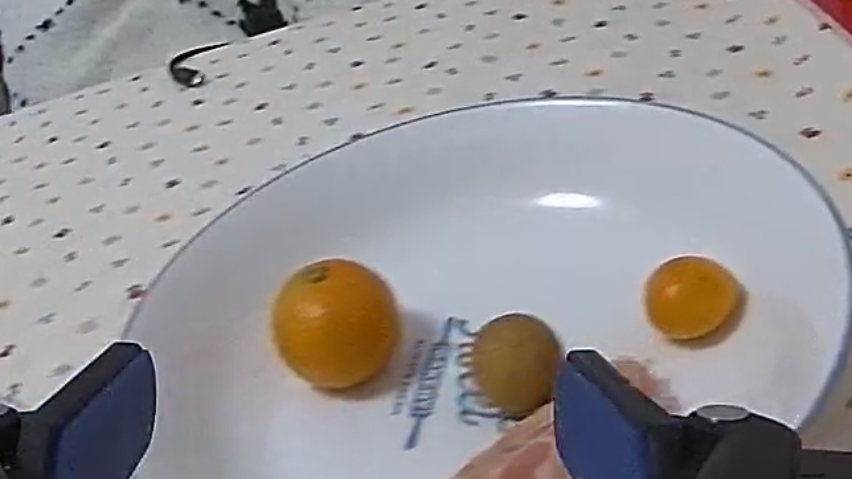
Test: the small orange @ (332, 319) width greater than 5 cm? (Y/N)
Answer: N
